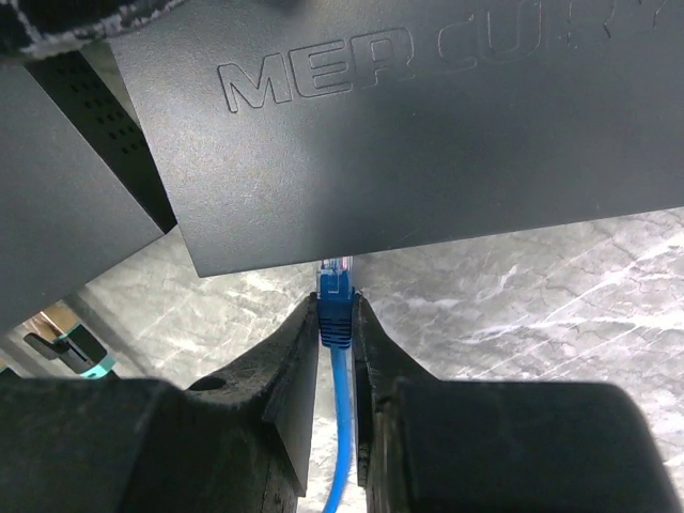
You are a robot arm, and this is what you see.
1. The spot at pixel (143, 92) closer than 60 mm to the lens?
Nope.
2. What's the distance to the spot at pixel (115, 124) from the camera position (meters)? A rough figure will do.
The camera is 0.12 m from the spot at pixel (115, 124).
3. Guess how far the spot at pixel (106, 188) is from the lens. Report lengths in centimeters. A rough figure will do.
The camera is 12 cm from the spot at pixel (106, 188).
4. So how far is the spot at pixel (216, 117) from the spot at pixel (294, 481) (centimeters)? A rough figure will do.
Roughly 9 cm.
